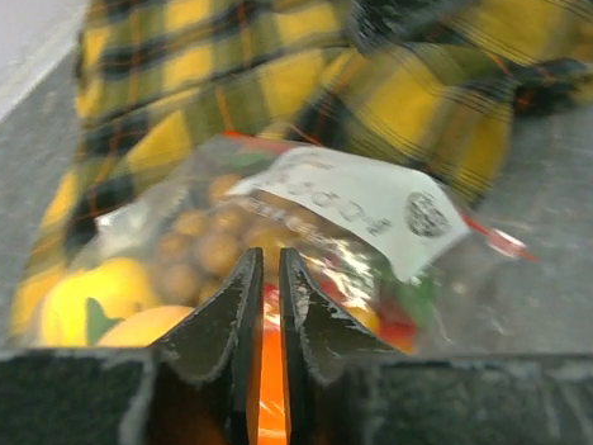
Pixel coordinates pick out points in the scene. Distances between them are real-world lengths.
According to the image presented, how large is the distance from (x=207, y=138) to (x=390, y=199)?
225 millimetres

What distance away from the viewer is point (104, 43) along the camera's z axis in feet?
1.841

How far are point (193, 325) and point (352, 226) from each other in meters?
0.161

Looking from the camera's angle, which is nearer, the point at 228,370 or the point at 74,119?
the point at 228,370

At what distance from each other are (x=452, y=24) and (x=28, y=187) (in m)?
0.429

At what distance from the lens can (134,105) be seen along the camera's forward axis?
49.8cm

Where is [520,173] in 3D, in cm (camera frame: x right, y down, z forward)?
(14.8, -3.3, 33.1)

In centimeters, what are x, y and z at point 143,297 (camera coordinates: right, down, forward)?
(-8.2, 4.0, 26.4)

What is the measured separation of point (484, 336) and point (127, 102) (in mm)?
406

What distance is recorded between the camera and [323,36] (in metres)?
0.453

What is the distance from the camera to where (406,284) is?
9.86 inches

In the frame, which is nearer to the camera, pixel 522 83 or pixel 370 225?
pixel 370 225

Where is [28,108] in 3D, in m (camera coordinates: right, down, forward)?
(-0.320, -0.136, 0.568)

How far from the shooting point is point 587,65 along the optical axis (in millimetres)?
322

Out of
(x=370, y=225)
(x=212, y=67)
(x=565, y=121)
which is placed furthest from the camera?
(x=212, y=67)

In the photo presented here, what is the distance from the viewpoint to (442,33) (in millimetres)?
383

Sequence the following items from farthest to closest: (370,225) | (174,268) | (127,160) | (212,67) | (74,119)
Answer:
(74,119), (212,67), (127,160), (174,268), (370,225)

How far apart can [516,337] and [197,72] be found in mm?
372

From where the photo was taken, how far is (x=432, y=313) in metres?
0.302

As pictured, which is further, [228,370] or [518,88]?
[518,88]

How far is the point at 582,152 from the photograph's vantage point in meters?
0.324

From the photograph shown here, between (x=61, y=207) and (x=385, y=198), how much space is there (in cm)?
33.5

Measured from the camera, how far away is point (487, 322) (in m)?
0.294
